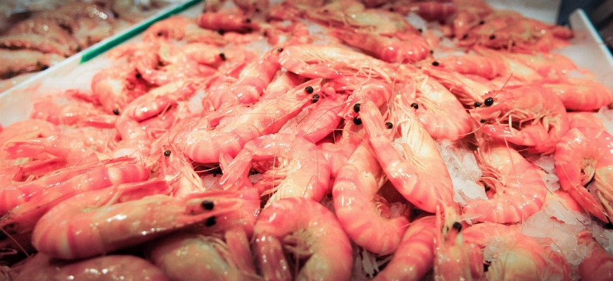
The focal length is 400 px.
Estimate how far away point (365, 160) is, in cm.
28.1
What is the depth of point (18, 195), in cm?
25.9
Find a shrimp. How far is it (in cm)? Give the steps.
Position in the image: (124, 214)
Opposite edges: (33, 235), (237, 197)
Apparent size = √((237 − 33)² + (235 − 197)²) = 208 px
Actual size ≈ 11.5 cm
Depth = focal length × actual size ÷ apparent size = 400 × 11.5 ÷ 208 = 22.1 cm
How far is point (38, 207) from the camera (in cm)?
24.1
